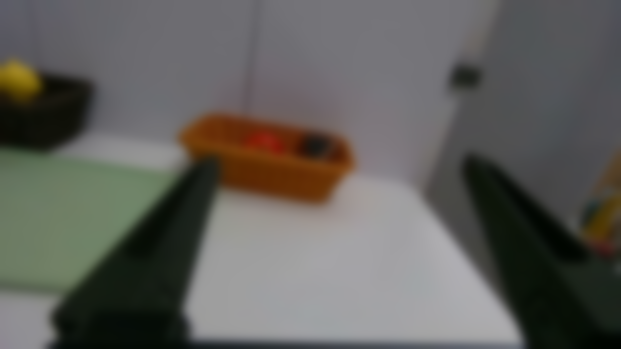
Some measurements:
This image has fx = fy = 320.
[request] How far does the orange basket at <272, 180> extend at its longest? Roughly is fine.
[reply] Roughly 264 millimeters
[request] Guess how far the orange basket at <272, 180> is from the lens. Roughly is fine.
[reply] Roughly 529 millimeters
